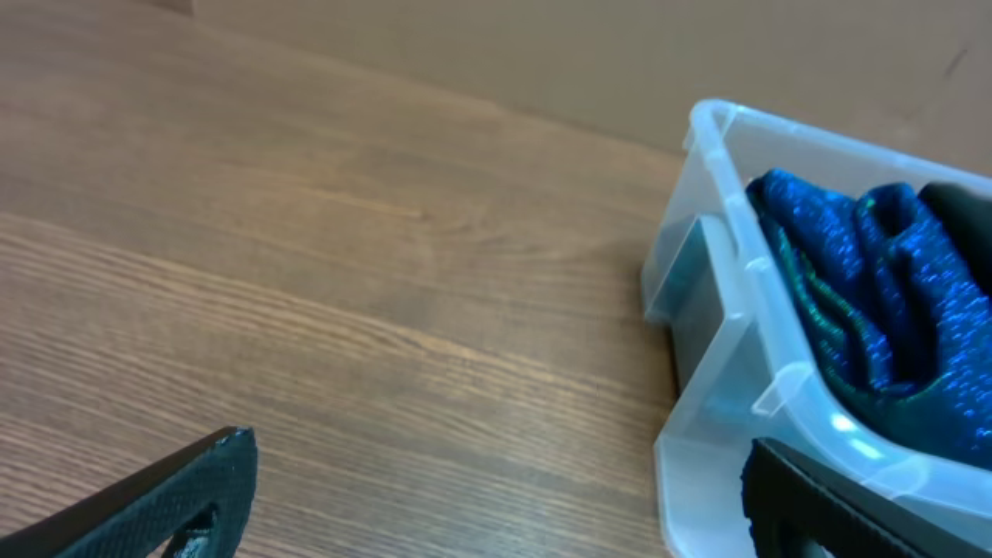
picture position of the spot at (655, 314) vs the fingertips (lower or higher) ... higher
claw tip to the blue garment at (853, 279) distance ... 0.253 m
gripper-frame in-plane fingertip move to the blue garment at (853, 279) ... 0.186 m right, 0.042 m down
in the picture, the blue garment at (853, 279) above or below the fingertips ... above
